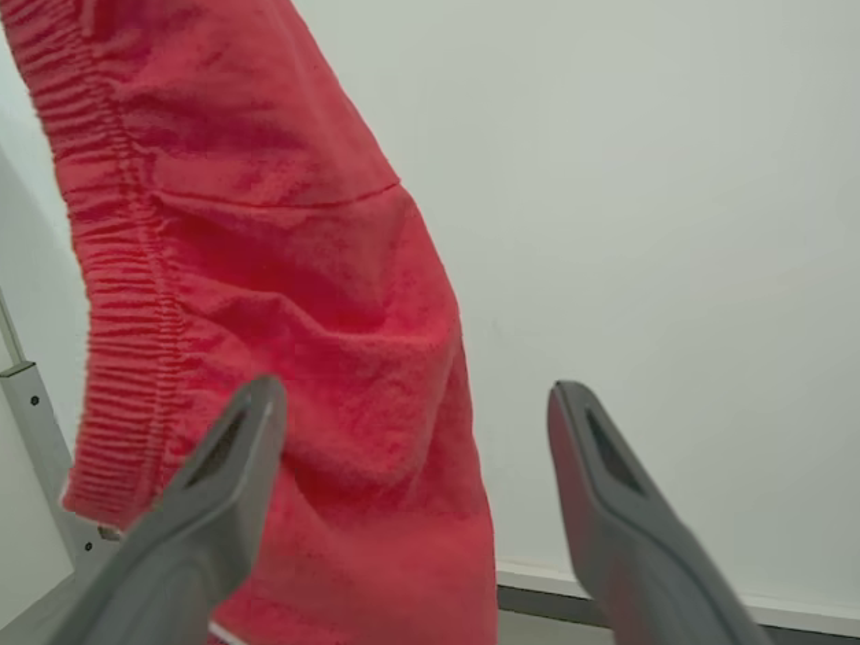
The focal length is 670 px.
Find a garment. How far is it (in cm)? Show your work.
Pixel: (258, 260)
Opposite edges: (89, 298), (431, 244)
Size in pixels = sqrt((431 - 89)**2 + (298 - 244)**2) = 346 px
Actual size ~ 8.4 cm
Depth = focal length * actual size / size in pixels = 670 * 8.4 / 346 = 16.3 cm
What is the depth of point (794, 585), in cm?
67.9
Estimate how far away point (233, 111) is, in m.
0.146
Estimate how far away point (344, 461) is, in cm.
16.5
